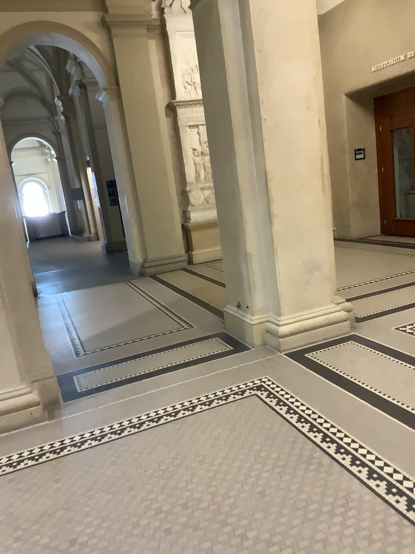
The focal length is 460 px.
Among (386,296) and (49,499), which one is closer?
(49,499)

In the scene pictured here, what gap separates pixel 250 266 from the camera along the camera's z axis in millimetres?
3953

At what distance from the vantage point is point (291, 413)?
2.86m

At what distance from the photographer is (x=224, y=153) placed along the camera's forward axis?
394 centimetres

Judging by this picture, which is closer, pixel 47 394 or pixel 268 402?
pixel 268 402

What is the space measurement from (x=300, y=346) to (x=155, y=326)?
5.52ft

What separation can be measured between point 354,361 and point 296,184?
1484 millimetres

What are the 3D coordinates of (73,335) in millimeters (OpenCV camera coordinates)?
(-1411, 684, 4883)

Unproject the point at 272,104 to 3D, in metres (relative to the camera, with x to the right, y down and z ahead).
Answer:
(0.52, -1.31, 3.62)

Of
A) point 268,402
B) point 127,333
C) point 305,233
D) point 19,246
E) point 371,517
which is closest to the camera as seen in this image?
point 371,517

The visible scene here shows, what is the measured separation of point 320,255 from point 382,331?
2.84ft

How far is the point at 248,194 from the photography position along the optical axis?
3789mm

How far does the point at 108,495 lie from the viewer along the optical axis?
231cm

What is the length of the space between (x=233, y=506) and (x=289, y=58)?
317 cm

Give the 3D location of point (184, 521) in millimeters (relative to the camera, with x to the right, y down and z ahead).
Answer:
(-103, 1128, 2074)

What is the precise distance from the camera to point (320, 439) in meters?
2.55

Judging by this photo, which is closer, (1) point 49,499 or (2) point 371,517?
(2) point 371,517

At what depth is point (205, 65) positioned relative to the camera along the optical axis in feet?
12.5

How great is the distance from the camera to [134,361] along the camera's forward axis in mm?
4062

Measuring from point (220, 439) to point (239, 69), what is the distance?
9.01ft

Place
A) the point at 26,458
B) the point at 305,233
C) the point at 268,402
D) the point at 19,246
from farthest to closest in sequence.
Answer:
the point at 305,233 > the point at 19,246 > the point at 268,402 > the point at 26,458

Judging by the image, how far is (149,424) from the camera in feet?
9.66

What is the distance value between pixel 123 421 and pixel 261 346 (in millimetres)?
1450
